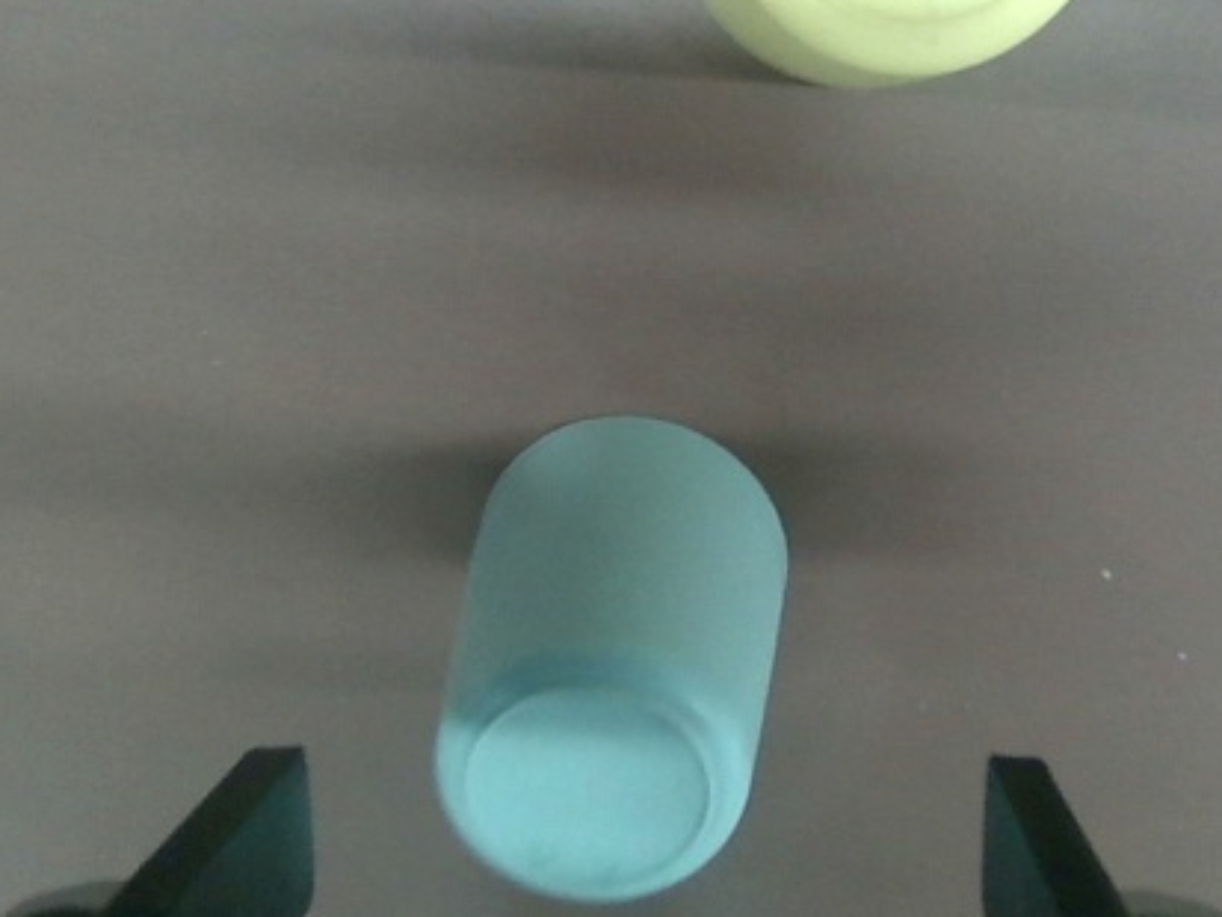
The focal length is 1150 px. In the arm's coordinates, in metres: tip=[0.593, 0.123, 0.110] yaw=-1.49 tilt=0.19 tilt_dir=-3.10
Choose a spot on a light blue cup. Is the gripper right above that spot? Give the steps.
Light blue cup: at (613, 658)
Where the gripper would land: (672, 641)
Gap right in the picture ≈ -0.009 m
Gap up in the picture ≈ 0.000 m
Picture right, in the arm's axes = (cos(yaw), sin(yaw)) = (cos(-1.49), sin(-1.49)) = (0.081, -0.997)
Picture up, in the arm's axes = (-sin(yaw), cos(yaw)) = (0.997, 0.081)
Move = gap right × picture right + gap up × picture up = -0.009 × (0.081, -0.997) + 0.000 × (0.997, 0.081) = (-0.001, 0.009) m
Target = tip + move = (0.593, 0.123) + (-0.001, 0.009) = (0.592, 0.132) m
Distance to move = √((-0.001)² + 0.009²) = 0.009 m
Lined up (within 0.02 m)? 0.009 < 0.02, so yes
